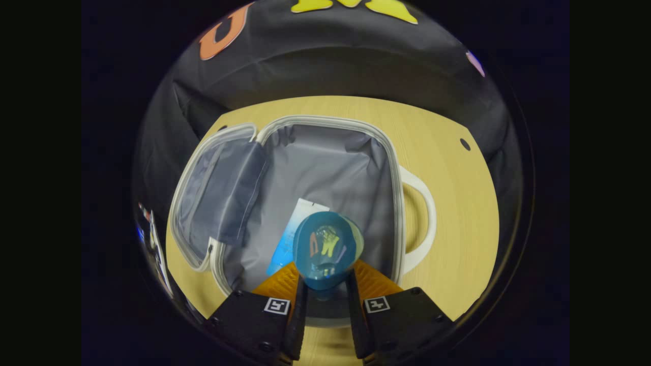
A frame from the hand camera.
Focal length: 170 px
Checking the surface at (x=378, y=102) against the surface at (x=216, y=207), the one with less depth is the surface at (x=216, y=207).
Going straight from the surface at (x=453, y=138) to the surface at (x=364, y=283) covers 48.7 centimeters.
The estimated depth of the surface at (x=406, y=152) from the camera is 31.3 centimeters.
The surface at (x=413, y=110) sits 38.7 centimeters from the camera.
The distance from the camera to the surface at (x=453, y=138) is 33.2 centimeters.
